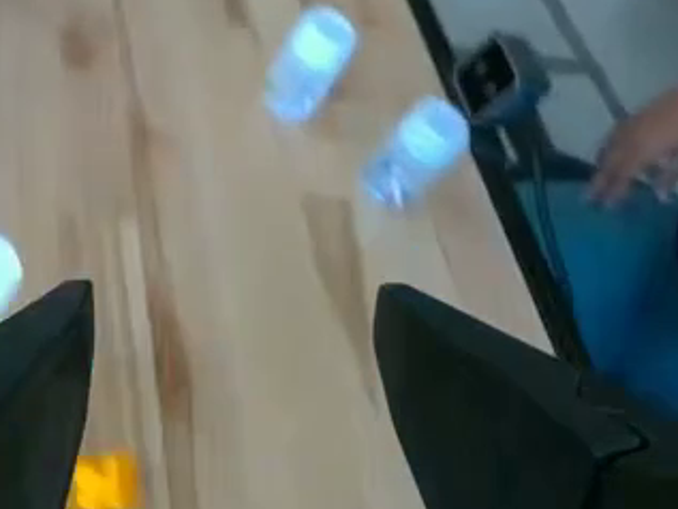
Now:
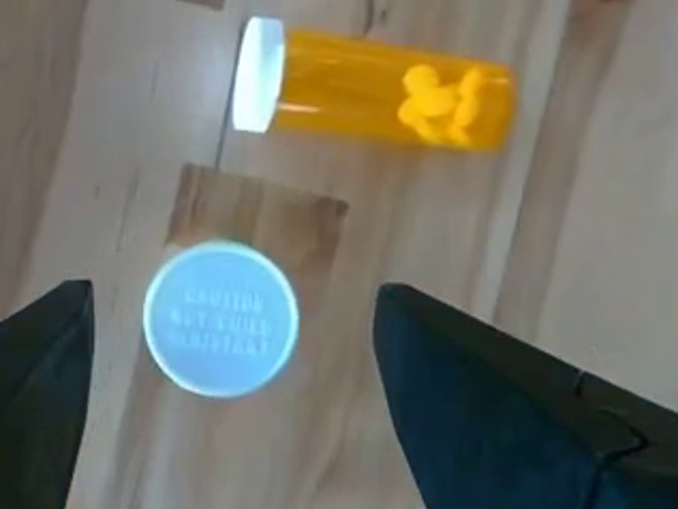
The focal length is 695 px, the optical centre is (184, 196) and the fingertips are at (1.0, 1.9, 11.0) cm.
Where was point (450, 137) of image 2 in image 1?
[110, 507]
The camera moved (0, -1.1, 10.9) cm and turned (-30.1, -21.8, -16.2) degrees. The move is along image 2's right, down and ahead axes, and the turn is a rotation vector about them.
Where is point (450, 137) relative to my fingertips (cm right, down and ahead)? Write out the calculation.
Same point in image 1: (110, 507)
Lens distortion: small
With the camera's turn undone = (110, 507) rotated by (30.1, 21.8, 16.2) degrees = (348, 132)
Shift in x = 348 - 450 = -102 px
Pixels from centre = 348 - 184 = 164 px
Depth = (focal length × move right - pixels from centre × move ahead) / shift = (695 × 0 - 164 × 10.9) / (-102) = (0 - 1787.6) / (-102) = -1787.6 / (-102) = 17.5 cm
Right of the camera = (x - centre x) × depth / focal length = (450 - 184) × 17.5 / 695 = 6.7 cm
Down from the camera = (y - centre y) × depth / focal length = (137 - 196) × 17.5 / 695 = -1.5 cm
Offset = (right, down, depth) - fingertips = (6.7, -1.5, 17.5) - (1.0, 1.9, 11.0) = (5.7, -3.4, 6.5) cm
Would the fingertips close on that exact spot? no
